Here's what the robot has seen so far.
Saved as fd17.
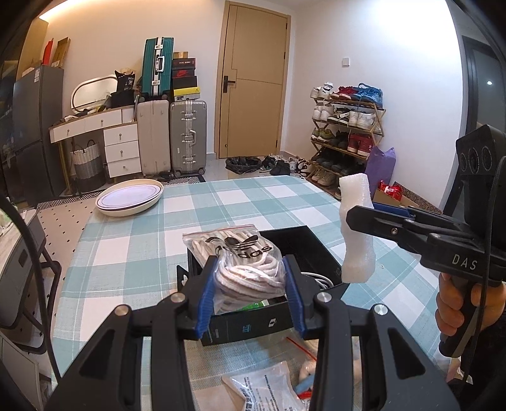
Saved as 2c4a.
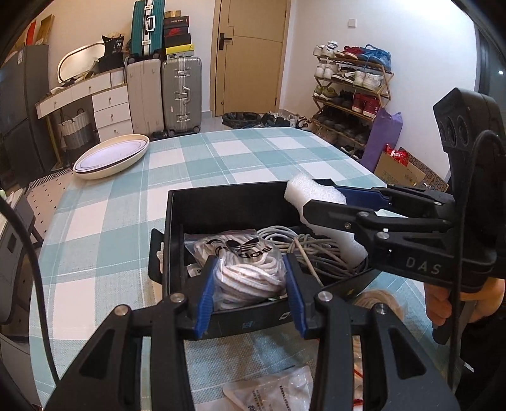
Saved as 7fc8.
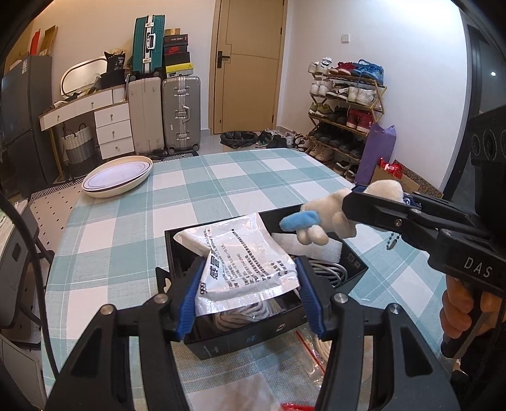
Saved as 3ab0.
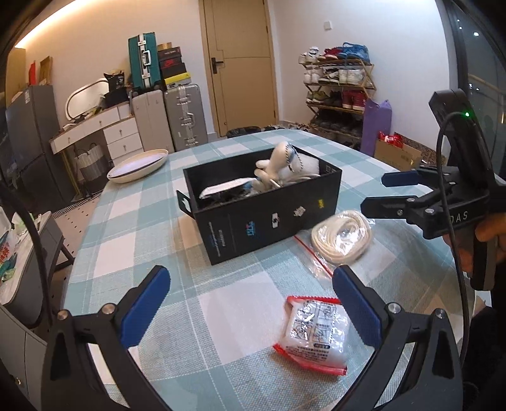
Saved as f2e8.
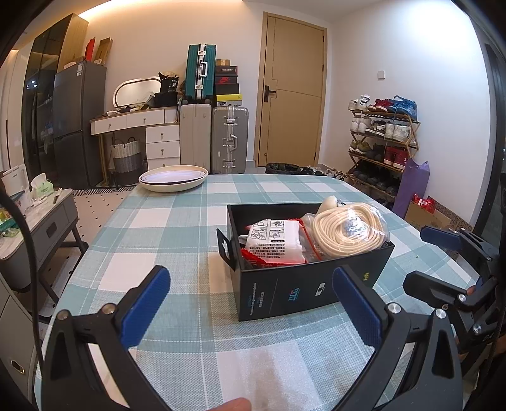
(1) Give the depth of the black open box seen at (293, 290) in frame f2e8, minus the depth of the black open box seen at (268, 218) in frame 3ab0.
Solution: -43mm
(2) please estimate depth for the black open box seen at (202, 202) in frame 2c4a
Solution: 183mm
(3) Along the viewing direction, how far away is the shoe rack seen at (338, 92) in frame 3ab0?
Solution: 1352mm
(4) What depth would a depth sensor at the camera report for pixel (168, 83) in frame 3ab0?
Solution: 1442mm
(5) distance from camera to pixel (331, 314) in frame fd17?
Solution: 66mm
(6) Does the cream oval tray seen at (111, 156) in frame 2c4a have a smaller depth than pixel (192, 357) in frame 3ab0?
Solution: nope
